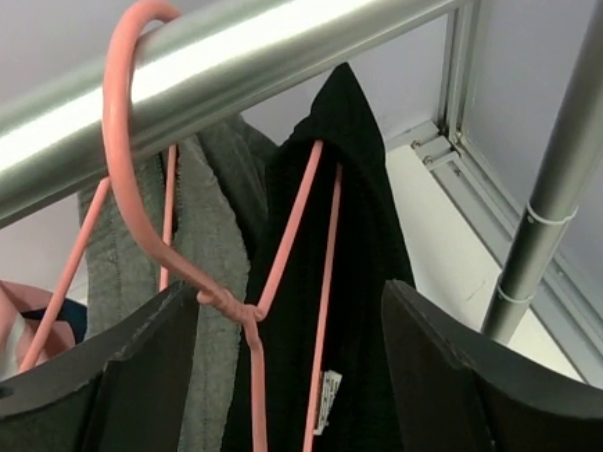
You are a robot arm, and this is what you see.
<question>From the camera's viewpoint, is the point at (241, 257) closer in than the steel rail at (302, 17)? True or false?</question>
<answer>False.</answer>
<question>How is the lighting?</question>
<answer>The scene is fairly evenly lit, with bright highlights on the metal and deep shadow in the black fabric.</answer>
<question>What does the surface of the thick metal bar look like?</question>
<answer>It is smooth and shiny, with a bright streak of reflected light along it.</answer>
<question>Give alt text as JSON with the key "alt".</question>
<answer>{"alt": "Clothes on pink hangers hooked over a shiny metal rail, with dark gripper fingers in the foreground"}</answer>
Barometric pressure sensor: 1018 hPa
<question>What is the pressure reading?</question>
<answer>1018 hPa</answer>
